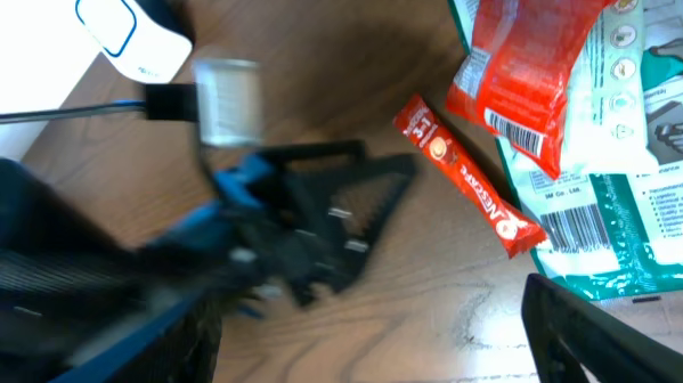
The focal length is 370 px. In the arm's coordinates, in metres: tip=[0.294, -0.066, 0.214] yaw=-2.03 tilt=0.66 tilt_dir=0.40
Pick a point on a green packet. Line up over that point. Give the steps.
Green packet: at (636, 227)
Going straight down, the gripper lands at: (505, 220)
Error right in the picture ≈ 0.080 m
Error up in the picture ≈ 0.001 m
Picture right, in the arm's axes = (cos(yaw), sin(yaw)) = (cos(-2.03), sin(-2.03)) = (-0.443, -0.896)
Picture up, in the arm's axes = (-sin(yaw), cos(yaw)) = (0.896, -0.443)
Move = error right × picture right + error up × picture up = 0.080 × (-0.443, -0.896) + 0.001 × (0.896, -0.443) = (-0.035, -0.072) m
Goal = tip + move = (0.294, -0.066) + (-0.035, -0.072) = (0.259, -0.138) m
Distance to move = √((-0.035)² + (-0.072)²) = 0.080 m
Lined up to begin with (within 0.02 m)? 0.080 ≥ 0.02, so no
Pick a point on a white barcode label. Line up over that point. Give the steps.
White barcode label: at (574, 225)
Going straight down, the gripper lands at: (505, 220)
Error right in the picture ≈ 0.045 m
Error up in the picture ≈ 0.000 m
Picture right, in the arm's axes = (cos(yaw), sin(yaw)) = (cos(-2.03), sin(-2.03)) = (-0.443, -0.896)
Picture up, in the arm's axes = (-sin(yaw), cos(yaw)) = (0.896, -0.443)
Move = error right × picture right + error up × picture up = 0.045 × (-0.443, -0.896) + 0.000 × (0.896, -0.443) = (-0.020, -0.040) m
Goal = tip + move = (0.294, -0.066) + (-0.020, -0.040) = (0.274, -0.106) m
Distance to move = √((-0.020)² + (-0.040)²) = 0.045 m
Lined up to begin with (within 0.02 m)? 0.045 ≥ 0.02, so no
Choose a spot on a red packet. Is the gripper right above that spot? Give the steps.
Red packet: at (520, 234)
Going straight down, the gripper lands at: (505, 220)
Error right in the picture ≈ 0.011 m
Error up in the picture ≈ -0.009 m
Picture right, in the arm's axes = (cos(yaw), sin(yaw)) = (cos(-2.03), sin(-2.03)) = (-0.443, -0.896)
Picture up, in the arm's axes = (-sin(yaw), cos(yaw)) = (0.896, -0.443)
Move = error right × picture right + error up × picture up = 0.011 × (-0.443, -0.896) + (-0.009) × (0.896, -0.443) = (-0.013, -0.006) m
Goal = tip + move = (0.294, -0.066) + (-0.013, -0.006) = (0.281, -0.072) m
Distance to move = √((-0.013)² + (-0.006)²) = 0.014 m
Lined up (within 0.02 m)? 0.014 < 0.02, so yes
